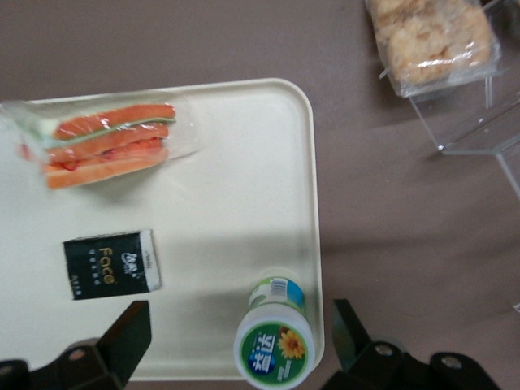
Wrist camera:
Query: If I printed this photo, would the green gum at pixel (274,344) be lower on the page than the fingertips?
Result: yes
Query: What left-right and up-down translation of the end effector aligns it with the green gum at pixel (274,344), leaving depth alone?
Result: right: 0.6 in / down: 2.0 in
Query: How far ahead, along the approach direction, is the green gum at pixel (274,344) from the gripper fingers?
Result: 1.8 in
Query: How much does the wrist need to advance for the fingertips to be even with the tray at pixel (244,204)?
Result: 5.3 in
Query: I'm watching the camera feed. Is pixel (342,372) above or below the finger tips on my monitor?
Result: below
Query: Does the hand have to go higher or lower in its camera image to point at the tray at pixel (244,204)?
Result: up
